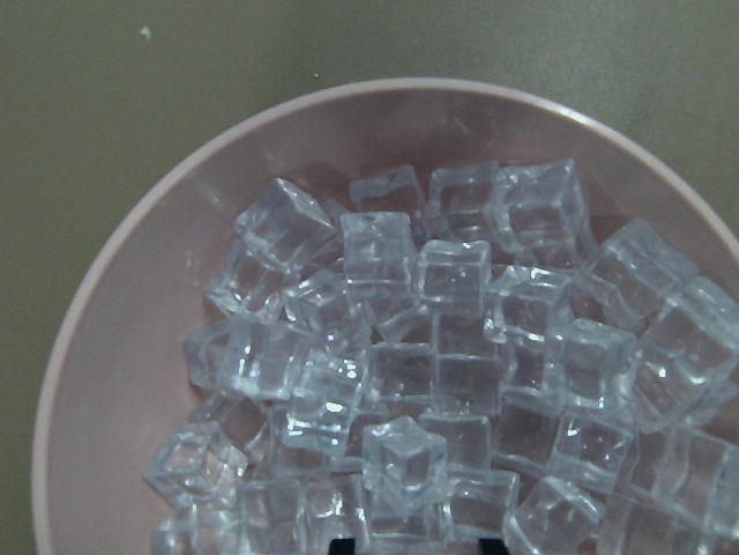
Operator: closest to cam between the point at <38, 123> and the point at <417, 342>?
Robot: The point at <417, 342>.
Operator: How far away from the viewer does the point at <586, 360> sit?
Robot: About 16.1 cm.
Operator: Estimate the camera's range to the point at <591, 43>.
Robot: About 25.8 cm.
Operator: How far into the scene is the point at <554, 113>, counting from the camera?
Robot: About 14.9 cm.
